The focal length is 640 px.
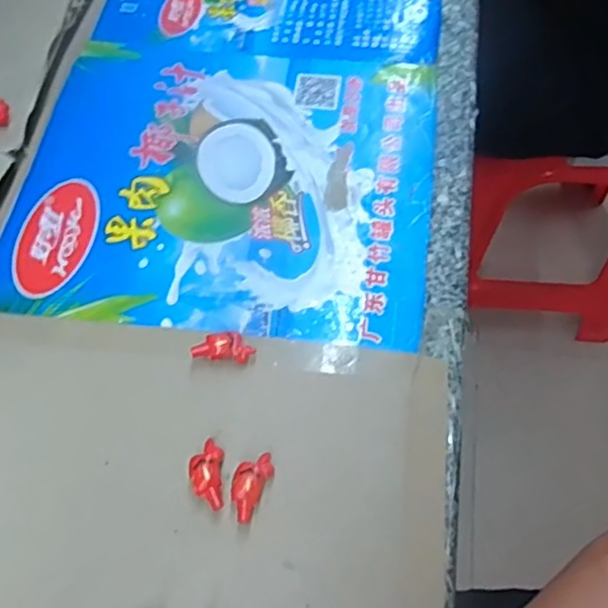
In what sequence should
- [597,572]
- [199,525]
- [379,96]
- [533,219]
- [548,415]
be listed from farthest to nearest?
1. [533,219]
2. [548,415]
3. [379,96]
4. [199,525]
5. [597,572]

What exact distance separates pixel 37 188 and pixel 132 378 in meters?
0.175

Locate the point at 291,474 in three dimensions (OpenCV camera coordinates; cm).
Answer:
(-0.7, 9.7, 36.4)

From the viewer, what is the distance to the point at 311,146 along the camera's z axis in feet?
1.553

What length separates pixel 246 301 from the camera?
0.417 metres

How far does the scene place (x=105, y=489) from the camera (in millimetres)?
361

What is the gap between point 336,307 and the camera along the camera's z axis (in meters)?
0.410

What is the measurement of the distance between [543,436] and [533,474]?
0.234 feet

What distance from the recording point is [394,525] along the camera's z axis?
355 mm

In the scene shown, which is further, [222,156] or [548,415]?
[548,415]

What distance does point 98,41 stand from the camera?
1.752ft

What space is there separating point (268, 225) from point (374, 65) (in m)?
0.171

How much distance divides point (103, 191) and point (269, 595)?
298 mm

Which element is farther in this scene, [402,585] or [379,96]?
[379,96]

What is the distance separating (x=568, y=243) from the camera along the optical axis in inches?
51.68

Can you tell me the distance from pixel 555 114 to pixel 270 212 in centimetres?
47.7

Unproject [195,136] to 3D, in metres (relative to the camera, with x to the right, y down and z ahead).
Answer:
(-0.083, -0.128, 0.484)

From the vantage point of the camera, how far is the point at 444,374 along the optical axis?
1.298ft

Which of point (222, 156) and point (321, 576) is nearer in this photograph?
point (321, 576)

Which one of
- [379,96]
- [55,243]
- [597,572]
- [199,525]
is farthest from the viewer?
[379,96]

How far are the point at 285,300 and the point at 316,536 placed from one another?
14.7cm

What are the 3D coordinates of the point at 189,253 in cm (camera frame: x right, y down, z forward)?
(-7.9, -3.4, 43.6)

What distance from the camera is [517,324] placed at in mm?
1169
